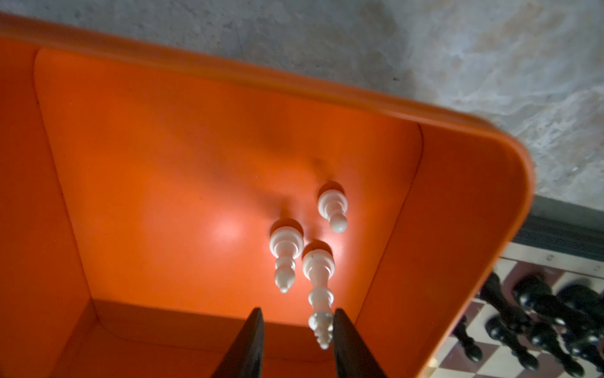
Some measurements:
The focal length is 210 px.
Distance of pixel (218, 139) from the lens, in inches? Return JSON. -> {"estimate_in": 4.1}
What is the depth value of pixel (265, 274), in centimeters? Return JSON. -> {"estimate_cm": 13.5}
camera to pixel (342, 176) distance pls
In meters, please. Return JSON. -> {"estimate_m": 0.112}
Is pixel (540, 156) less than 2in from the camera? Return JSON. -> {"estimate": false}
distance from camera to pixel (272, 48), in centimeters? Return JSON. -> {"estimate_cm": 9.4}
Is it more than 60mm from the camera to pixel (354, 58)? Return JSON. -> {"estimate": true}
